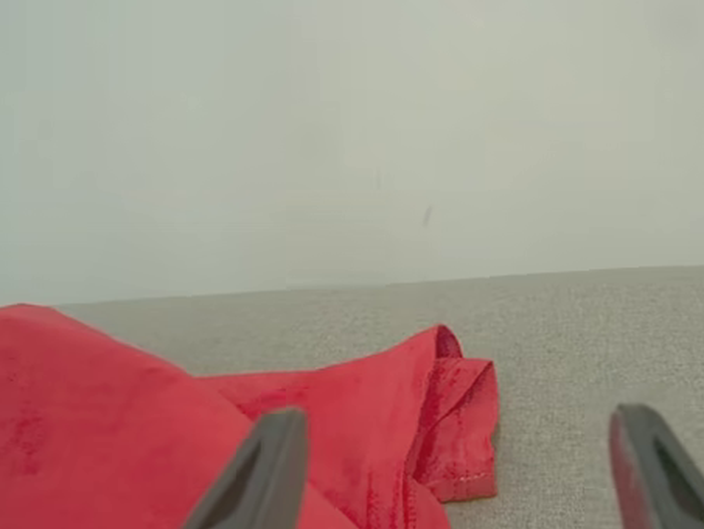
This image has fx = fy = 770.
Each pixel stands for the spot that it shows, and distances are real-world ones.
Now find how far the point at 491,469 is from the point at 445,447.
Approximately 0.029m.

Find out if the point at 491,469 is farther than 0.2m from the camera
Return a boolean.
True

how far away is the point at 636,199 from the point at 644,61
Approximately 0.104m.

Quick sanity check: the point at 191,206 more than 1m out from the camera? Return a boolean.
False

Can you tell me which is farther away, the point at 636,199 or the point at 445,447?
The point at 636,199.

